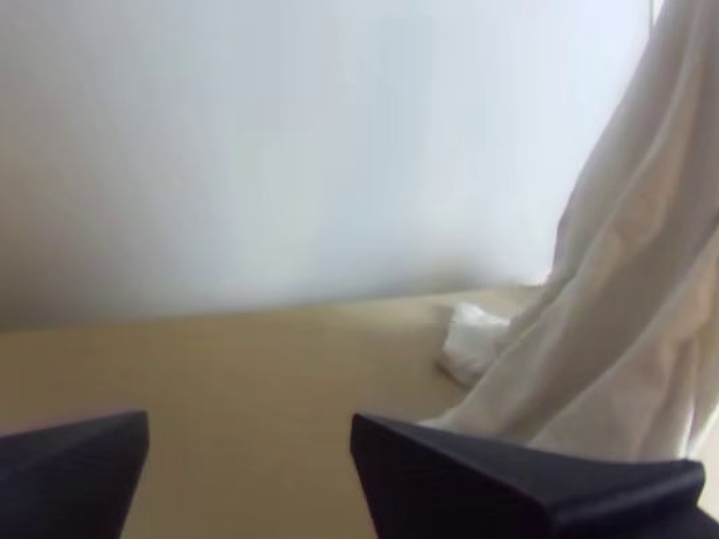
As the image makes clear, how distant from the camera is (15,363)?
0.951 feet

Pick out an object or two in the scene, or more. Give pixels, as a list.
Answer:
- hanging shirt (646, 244)

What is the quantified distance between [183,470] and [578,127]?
90.5 cm

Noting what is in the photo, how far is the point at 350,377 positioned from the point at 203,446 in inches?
5.75

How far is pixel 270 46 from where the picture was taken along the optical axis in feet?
1.566

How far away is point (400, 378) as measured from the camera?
39.8 centimetres

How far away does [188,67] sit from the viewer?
17.28 inches

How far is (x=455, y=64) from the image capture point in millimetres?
622

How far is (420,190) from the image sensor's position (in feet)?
2.222

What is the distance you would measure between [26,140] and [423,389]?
0.453 metres

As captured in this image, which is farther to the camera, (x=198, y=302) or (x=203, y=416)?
(x=198, y=302)

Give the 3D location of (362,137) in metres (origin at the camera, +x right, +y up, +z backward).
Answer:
(0.008, 0.169, -0.589)

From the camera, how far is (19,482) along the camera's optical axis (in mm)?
42

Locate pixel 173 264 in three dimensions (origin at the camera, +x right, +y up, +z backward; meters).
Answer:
(-0.216, 0.007, -0.517)

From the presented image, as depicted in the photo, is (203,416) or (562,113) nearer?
(203,416)

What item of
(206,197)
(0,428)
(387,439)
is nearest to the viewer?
(387,439)

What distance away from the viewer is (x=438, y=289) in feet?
2.580

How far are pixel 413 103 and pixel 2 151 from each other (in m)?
0.508
